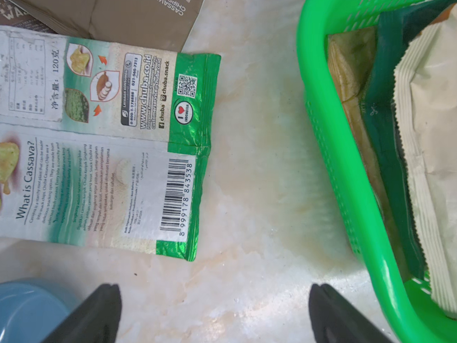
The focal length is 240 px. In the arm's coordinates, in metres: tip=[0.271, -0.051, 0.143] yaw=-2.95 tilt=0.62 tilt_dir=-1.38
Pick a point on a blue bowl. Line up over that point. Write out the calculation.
Blue bowl: at (13, 313)
Spot straight below the gripper: (207, 233)
Gap right in the image ~ -0.174 m
Gap up in the image ~ -0.064 m
Image right, in the arm's axes = (cos(yaw), sin(yaw)) = (cos(-2.95), sin(-2.95)) = (-0.982, -0.190)
Image up, in the arm's axes = (-sin(yaw), cos(yaw)) = (0.190, -0.982)
Move = gap right * image right + gap up * image up = -0.174 * (-0.982, -0.190) + (-0.064) * (0.190, -0.982) = (0.159, 0.096) m
Target = tip + move = (0.271, -0.051) + (0.159, 0.096) = (0.430, 0.045) m
Distance to move = sqrt(0.159**2 + 0.096**2) = 0.186 m
Lined up before the move (within 0.02 m)? 0.186 >= 0.02, so no
